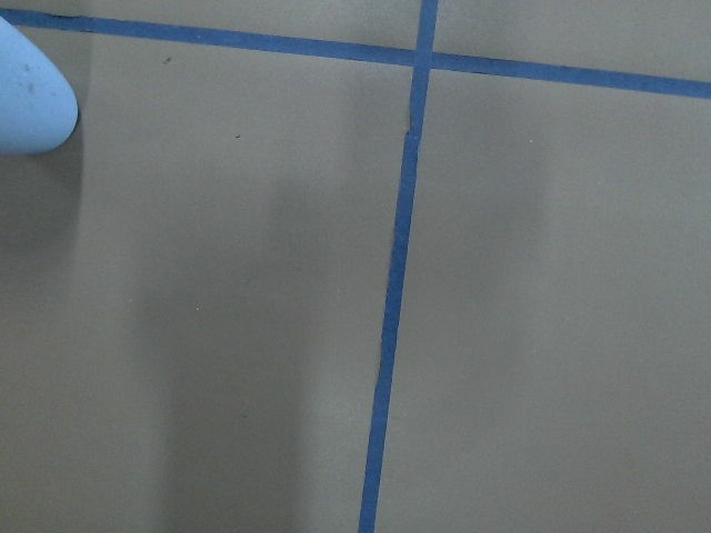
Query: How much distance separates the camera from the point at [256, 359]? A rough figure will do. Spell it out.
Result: thirty-three centimetres
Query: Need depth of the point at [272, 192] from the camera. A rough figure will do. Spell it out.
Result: thirty-two centimetres
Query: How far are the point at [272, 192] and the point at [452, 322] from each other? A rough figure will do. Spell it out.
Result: fourteen centimetres
